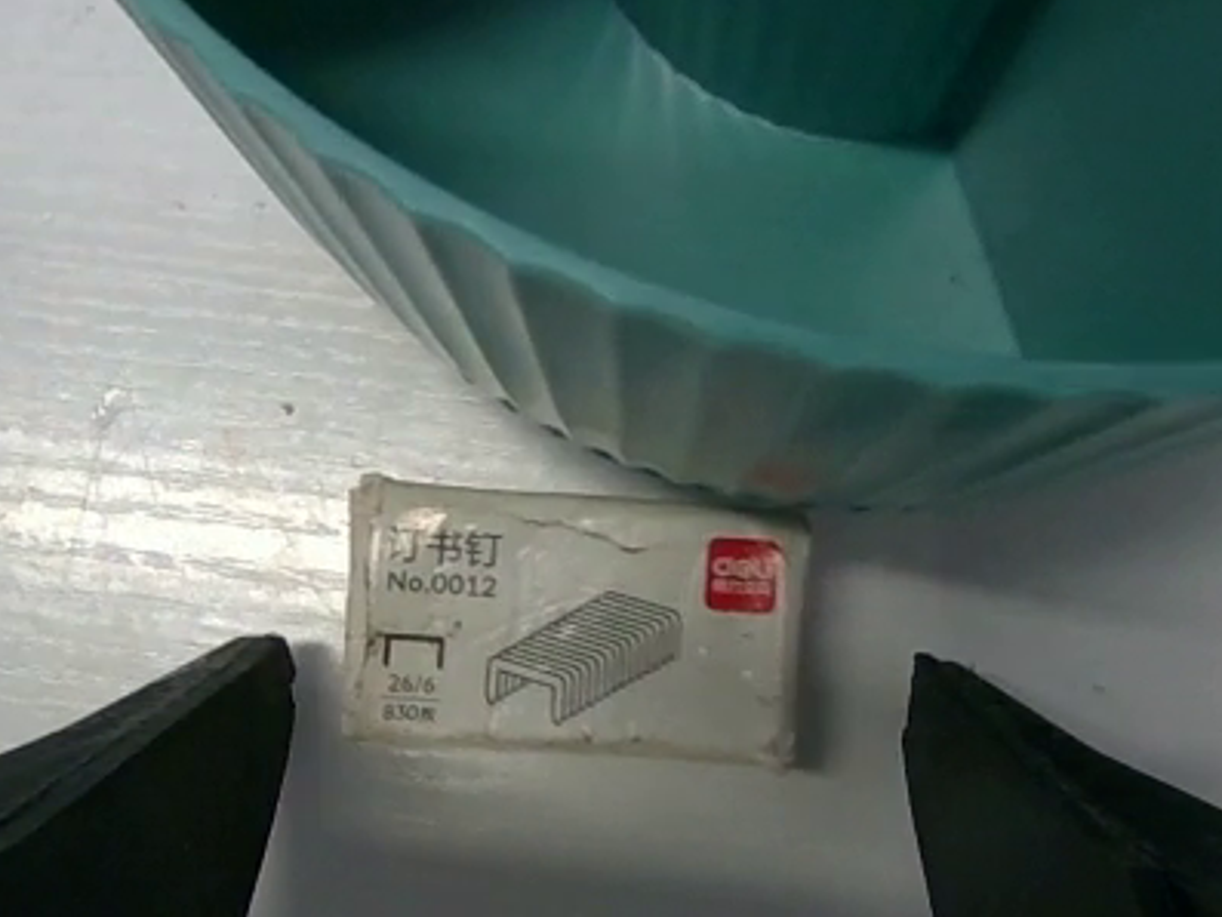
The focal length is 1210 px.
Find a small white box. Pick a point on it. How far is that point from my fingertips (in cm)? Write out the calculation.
Where the fingertips would meet: at (587, 682), depth ~ 14.9 cm
Small white box: at (518, 620), depth ~ 14.0 cm
Forward = object depth - fingertip depth = 14.0 - 14.9 = -0.9 cm
Right of the fingertips ~ -0.8 cm
Down from the fingertips ~ -0.8 cm
Distance = sqrt(forward**2 + right**2 + down**2) = sqrt((-0.9)**2 + (-0.8)**2 + (-0.8)**2) = 1.4 cm
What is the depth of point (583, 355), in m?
0.079
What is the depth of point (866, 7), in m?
0.109
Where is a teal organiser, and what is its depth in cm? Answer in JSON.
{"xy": [826, 149], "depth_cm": 13.4}
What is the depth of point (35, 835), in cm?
8.9
